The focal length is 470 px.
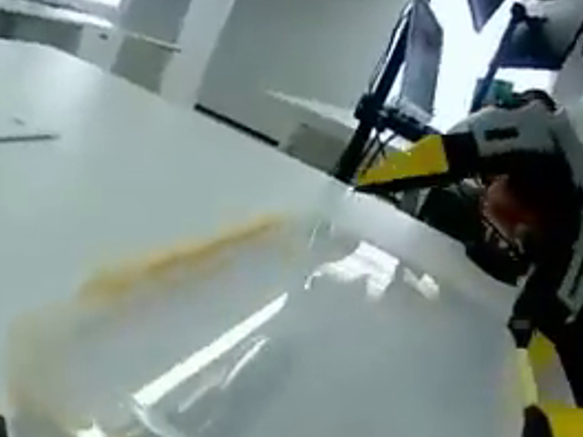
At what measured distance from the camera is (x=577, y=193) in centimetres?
23.7

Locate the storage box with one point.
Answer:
(274, 427)

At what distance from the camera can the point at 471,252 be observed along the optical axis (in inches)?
26.65

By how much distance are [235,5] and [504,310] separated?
5.20 metres

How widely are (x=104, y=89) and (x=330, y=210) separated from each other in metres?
0.48

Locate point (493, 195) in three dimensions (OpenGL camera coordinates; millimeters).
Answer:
(128, 14, -275)

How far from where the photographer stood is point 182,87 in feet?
14.70

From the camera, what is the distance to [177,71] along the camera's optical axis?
428.8 centimetres

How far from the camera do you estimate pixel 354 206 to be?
0.67m

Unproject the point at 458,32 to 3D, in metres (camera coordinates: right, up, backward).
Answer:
(1.720, 1.870, -4.246)

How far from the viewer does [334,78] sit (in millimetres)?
4815

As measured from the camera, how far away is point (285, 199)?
56.9cm

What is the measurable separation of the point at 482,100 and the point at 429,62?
69.1 cm

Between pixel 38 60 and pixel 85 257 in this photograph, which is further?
pixel 38 60

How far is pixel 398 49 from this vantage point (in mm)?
858

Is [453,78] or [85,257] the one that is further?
[453,78]

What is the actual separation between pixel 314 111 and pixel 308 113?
0.123 feet

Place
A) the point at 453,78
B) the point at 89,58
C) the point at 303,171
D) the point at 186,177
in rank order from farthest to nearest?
the point at 453,78 > the point at 89,58 > the point at 303,171 > the point at 186,177
